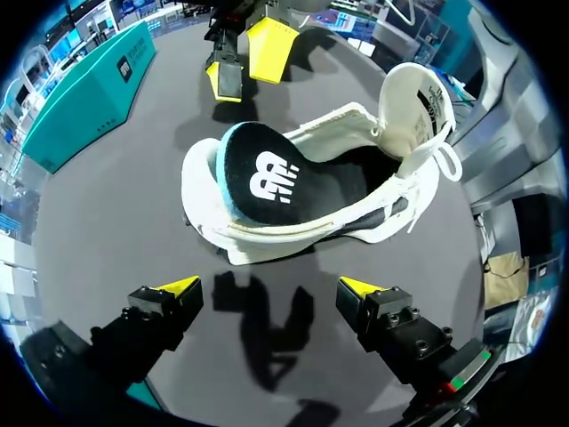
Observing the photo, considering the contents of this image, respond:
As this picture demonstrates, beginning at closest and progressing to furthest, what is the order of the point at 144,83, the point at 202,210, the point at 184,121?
the point at 202,210 < the point at 184,121 < the point at 144,83

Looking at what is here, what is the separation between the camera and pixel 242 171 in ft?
0.288

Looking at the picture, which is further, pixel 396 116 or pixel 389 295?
pixel 396 116

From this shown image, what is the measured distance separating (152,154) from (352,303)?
283 mm

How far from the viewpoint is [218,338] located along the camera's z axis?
15.7 centimetres

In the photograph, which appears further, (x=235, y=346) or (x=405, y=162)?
(x=235, y=346)

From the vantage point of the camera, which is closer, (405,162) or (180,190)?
(405,162)

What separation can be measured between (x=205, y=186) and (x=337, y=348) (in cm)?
20.5

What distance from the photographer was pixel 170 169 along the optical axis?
0.208 meters

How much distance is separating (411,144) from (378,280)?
0.151 m

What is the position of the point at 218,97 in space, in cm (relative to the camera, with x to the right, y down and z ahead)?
(-4.4, -8.5, 11.5)

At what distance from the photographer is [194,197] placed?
0.285 feet

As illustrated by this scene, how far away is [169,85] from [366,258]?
0.442m

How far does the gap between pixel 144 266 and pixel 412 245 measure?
1.099 ft

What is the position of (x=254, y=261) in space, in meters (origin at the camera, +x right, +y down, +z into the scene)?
(-0.023, 0.048, 0.178)

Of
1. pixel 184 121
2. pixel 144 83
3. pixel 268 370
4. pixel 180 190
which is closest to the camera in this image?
pixel 268 370

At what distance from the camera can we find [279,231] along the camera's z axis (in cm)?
10.7

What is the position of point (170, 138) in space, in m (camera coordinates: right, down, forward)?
(-0.155, -0.107, 0.222)

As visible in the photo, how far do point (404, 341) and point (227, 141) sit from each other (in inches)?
4.21

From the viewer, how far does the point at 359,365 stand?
0.503ft

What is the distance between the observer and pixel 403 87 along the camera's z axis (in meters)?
0.075

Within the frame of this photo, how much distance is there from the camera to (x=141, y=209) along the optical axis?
0.190m

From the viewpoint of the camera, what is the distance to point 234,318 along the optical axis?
166mm
